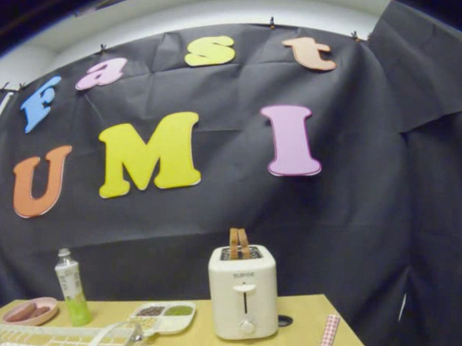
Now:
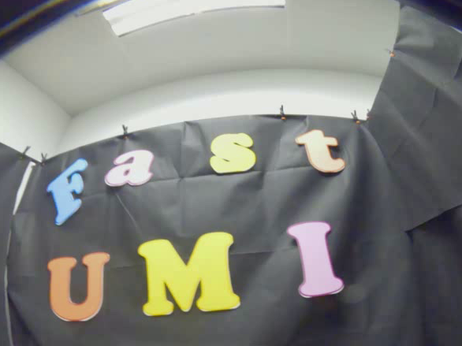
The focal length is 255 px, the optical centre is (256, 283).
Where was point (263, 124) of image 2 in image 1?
[249, 30]
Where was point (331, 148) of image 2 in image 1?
[322, 52]
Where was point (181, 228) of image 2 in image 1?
[145, 112]
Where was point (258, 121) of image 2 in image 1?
[244, 28]
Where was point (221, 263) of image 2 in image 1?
[183, 140]
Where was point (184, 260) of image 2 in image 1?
[145, 140]
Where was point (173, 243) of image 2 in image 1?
[134, 126]
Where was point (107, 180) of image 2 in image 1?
[78, 86]
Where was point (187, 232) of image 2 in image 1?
[150, 115]
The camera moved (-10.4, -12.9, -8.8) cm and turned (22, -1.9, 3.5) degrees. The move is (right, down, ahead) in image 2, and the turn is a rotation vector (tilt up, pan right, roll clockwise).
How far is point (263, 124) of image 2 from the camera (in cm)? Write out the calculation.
Same point in image 1: (249, 30)
Lens distortion: too large to triangulate
Depth ≈ 96.9 cm
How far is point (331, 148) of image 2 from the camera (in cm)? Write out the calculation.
Same point in image 1: (322, 52)
Lens distortion: too large to triangulate
Depth ≈ 96.4 cm
